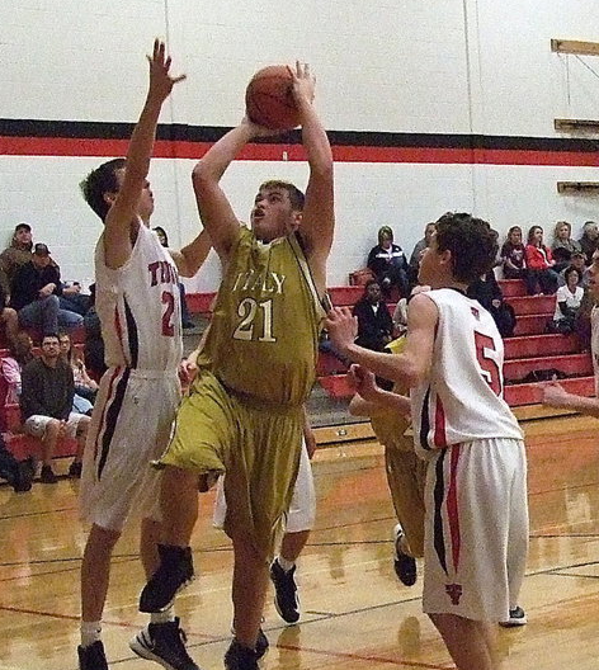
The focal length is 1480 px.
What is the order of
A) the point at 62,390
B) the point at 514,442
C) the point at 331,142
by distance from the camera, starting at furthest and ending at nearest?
the point at 331,142, the point at 62,390, the point at 514,442

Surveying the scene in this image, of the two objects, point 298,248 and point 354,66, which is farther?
point 354,66

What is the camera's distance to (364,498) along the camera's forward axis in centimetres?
1112

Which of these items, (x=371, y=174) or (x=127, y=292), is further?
(x=371, y=174)

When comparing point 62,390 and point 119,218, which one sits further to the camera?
point 62,390

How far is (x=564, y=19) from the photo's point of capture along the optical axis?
21.1 m

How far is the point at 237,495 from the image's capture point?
15.6ft

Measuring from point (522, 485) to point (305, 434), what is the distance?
1.65 metres

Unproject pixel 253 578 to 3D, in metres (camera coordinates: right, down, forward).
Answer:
(-0.15, 0.80, 4.86)

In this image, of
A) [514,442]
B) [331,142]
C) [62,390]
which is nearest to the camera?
[514,442]

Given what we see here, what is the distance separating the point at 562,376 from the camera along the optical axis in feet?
59.8

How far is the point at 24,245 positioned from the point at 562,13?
939 cm

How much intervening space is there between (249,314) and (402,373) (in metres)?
0.64

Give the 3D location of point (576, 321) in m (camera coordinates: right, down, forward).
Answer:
(3.55, -0.17, 18.99)

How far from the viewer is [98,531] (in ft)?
16.1

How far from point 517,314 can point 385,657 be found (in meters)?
13.8

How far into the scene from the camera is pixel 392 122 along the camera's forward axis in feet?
62.6

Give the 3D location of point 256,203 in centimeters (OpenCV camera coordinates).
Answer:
(-15, -45, 507)

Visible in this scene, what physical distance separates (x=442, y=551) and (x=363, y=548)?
4.35 meters

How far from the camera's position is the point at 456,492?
4365mm

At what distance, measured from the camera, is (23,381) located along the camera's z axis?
1332 centimetres

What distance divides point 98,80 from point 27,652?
1116cm

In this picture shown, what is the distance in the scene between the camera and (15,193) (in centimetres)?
1581
